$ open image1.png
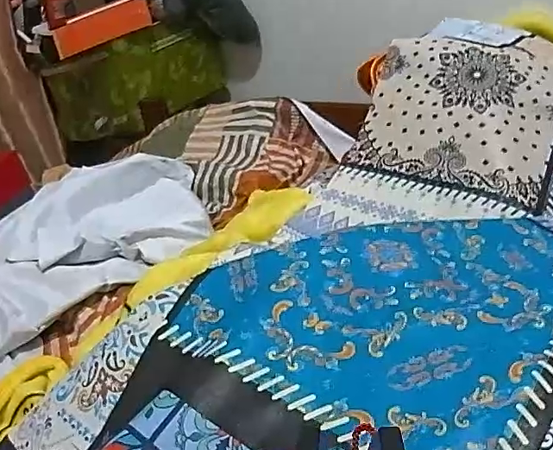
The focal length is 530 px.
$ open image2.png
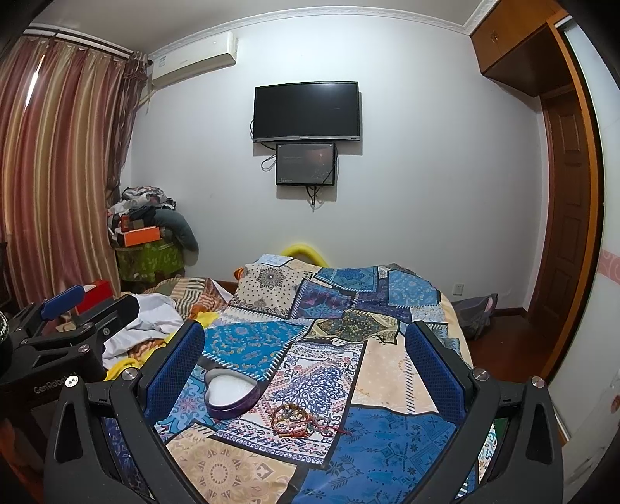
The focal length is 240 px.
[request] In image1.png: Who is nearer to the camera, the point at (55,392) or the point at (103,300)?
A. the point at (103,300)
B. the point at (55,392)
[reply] B
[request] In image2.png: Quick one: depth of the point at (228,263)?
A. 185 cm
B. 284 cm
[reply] A
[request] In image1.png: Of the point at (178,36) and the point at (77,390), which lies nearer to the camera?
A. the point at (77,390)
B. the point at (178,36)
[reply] A
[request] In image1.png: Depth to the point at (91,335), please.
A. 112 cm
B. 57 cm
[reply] B
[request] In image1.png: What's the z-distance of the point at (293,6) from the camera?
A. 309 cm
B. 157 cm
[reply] B
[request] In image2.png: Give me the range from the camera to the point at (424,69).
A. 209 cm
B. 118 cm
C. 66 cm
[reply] B
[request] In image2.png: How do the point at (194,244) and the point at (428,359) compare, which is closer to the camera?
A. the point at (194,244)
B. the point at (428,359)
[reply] B
